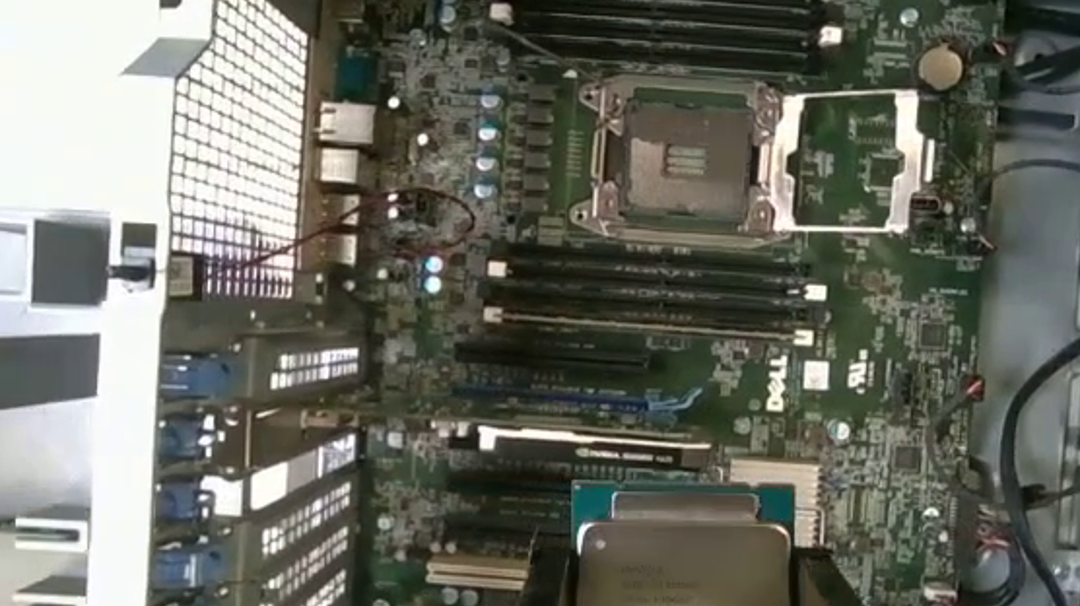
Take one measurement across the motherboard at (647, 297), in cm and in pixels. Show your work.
Actual size ≈ 29.2 cm
Edges: (353, 286), (976, 311)
Apparent size = √((976 - 353)² + (311 - 286)²) = 624 px
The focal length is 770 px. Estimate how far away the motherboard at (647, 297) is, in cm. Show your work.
Depth = focal length · actual size / apparent size = 770 · 29.2 / 624 = 36.0 cm
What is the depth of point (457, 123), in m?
0.356
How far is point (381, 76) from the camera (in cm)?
35.6
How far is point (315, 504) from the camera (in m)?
0.315
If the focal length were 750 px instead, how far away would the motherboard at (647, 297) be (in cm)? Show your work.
Depth = focal length · actual size / apparent size = 750 · 29.2 / 624 = 35.1 cm
